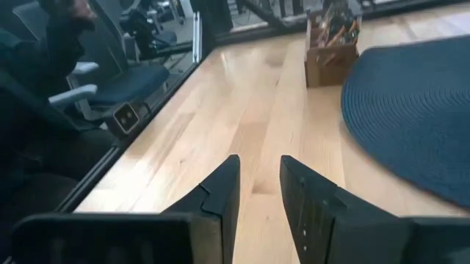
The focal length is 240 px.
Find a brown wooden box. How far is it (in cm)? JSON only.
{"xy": [327, 70], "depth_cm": 38.0}
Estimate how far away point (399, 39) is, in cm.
46.9
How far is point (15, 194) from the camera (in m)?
0.621
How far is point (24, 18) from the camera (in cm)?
127.3
